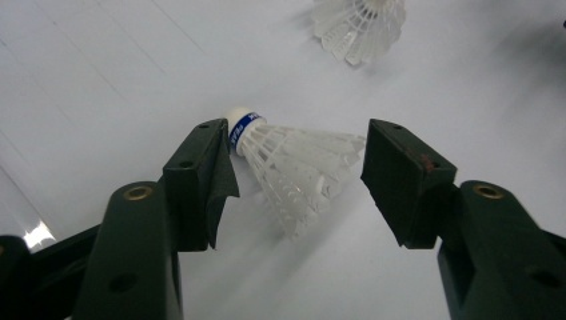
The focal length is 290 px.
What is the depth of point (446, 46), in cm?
24.7
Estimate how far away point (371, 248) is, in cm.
17.5
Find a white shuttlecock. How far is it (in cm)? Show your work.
Position in the image: (358, 24)
Edge pixels: (315, 32), (399, 32)
Apparent size = 399 − 315 = 84 px
Actual size ≈ 6.1 cm
Distance from the camera = focal length × actual size / apparent size = 290 × 6.1 / 84 = 21.1 cm
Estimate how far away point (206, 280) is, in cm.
15.2
